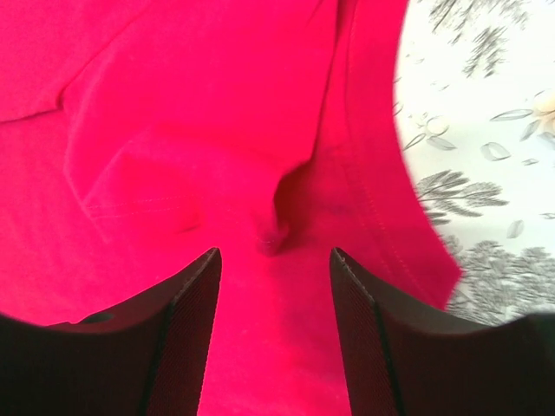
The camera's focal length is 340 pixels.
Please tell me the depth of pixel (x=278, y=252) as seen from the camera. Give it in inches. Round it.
7
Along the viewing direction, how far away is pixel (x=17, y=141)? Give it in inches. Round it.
11
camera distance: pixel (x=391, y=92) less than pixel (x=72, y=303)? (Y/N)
Y
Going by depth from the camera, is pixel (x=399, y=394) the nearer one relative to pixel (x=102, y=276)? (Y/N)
Y
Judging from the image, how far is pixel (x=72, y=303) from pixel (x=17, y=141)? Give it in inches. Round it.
6
